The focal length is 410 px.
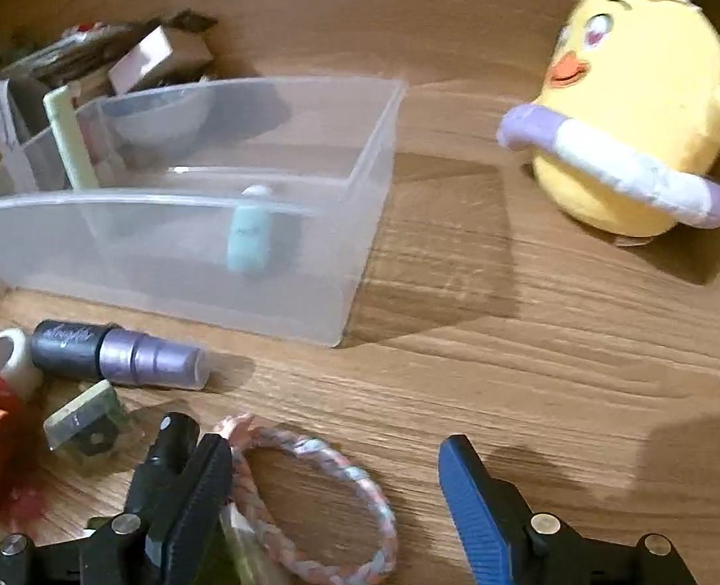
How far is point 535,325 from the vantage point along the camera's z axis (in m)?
0.186

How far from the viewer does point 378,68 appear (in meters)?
0.330

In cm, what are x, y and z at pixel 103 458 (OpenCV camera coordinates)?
(-10.2, 6.4, 12.9)

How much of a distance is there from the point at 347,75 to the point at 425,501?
0.348 m

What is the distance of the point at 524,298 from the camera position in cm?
19.9

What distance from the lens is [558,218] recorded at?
257 mm

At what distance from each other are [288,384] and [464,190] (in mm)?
191

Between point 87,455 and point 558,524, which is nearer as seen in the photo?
point 558,524

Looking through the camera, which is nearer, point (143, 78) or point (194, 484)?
point (194, 484)

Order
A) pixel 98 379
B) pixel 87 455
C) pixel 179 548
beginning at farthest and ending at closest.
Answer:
1. pixel 98 379
2. pixel 87 455
3. pixel 179 548

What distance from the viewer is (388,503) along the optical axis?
0.407 ft

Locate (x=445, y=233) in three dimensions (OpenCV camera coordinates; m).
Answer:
(0.051, -0.036, 0.239)

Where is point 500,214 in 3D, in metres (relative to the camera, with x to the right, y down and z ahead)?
(0.093, -0.053, 0.257)

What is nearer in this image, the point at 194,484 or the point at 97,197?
the point at 194,484

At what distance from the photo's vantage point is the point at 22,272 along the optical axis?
0.632 feet

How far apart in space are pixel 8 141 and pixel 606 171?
0.455 meters

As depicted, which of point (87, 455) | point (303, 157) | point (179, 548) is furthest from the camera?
point (303, 157)

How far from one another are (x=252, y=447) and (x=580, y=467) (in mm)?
128

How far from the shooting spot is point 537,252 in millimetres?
228

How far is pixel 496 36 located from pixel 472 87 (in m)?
0.054

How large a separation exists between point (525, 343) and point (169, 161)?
29.8cm

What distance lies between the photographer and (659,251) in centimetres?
23.8

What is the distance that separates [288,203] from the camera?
0.415 feet
